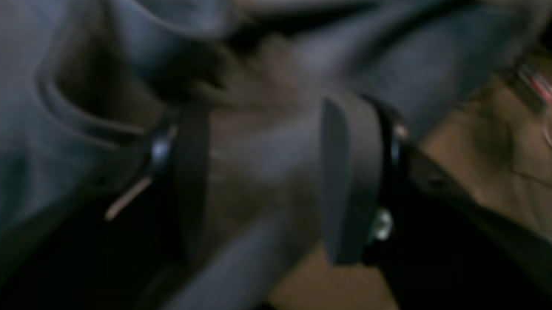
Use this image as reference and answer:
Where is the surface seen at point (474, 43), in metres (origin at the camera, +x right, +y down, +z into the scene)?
(0.083, -0.047, 0.167)

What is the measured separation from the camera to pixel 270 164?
0.466 feet

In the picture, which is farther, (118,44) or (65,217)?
(118,44)

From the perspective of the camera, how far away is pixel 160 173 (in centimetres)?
8.6

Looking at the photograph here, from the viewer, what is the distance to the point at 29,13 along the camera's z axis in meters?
0.130

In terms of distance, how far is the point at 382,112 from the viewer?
0.312ft

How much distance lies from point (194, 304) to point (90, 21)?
0.099 m

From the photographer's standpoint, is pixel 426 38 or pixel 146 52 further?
pixel 426 38

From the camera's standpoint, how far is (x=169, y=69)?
0.137 meters

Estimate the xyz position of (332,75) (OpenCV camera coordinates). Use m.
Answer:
(0.022, -0.031, 0.157)

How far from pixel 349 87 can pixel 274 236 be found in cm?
6.5

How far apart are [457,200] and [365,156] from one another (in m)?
0.021

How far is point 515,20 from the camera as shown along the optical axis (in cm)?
17.4

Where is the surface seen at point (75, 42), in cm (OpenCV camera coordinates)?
(-6.6, -3.7, 12.9)

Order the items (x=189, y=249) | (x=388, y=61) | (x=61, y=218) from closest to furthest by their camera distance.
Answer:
(x=61, y=218)
(x=189, y=249)
(x=388, y=61)

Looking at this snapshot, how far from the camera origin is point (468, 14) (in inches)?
6.72

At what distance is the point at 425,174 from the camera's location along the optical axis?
0.085 meters

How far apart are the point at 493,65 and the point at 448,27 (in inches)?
0.97

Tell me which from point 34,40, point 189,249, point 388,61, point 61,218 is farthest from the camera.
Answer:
point 388,61

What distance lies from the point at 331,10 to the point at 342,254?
10.2 centimetres

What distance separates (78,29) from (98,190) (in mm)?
79

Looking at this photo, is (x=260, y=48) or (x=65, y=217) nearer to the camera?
(x=65, y=217)

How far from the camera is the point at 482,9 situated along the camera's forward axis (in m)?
0.172
